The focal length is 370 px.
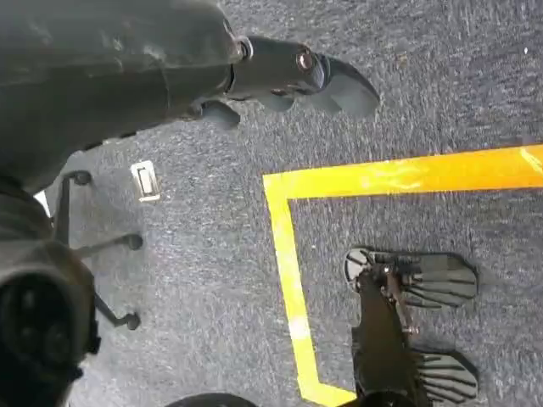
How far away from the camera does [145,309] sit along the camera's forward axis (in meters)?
1.234

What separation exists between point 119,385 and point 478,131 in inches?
62.90

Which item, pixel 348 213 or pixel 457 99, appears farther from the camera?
pixel 348 213

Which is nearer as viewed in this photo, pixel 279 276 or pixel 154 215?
pixel 279 276

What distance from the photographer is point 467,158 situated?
526 mm

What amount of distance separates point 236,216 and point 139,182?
14.89 inches

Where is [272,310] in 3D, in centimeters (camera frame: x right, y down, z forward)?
(0.4, 25.5, 86.2)

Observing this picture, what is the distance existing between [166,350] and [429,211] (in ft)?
3.282

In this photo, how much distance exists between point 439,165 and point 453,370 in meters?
0.348

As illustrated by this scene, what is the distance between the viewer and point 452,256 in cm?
56.3

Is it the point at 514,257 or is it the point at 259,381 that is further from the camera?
the point at 259,381

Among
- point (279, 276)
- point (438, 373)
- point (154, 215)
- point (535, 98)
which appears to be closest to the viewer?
point (535, 98)

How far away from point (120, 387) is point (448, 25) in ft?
5.452

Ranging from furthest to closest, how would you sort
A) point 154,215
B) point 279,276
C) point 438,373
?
point 154,215, point 279,276, point 438,373

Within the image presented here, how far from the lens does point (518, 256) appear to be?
51.0 centimetres

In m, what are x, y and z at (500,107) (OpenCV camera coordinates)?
(0.315, -0.133, 0.486)

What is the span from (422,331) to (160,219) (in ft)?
2.439

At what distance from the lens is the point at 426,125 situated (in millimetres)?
552

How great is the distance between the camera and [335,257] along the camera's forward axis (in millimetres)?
713

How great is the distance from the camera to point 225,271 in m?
0.937

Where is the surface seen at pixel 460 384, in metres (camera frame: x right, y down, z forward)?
(0.319, 0.306, 0.596)

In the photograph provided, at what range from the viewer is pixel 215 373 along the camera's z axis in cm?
107.7

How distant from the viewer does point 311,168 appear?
2.296 feet
